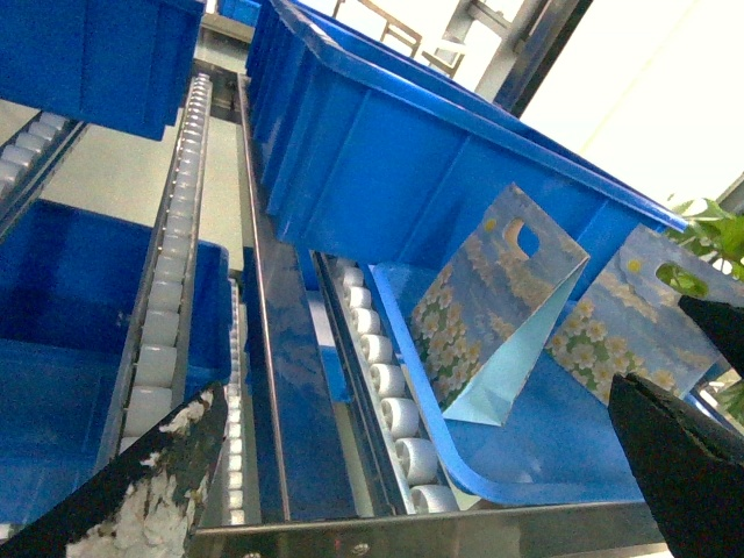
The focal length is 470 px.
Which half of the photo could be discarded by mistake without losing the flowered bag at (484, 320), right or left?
Left

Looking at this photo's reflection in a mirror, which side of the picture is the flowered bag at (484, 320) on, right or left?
Left

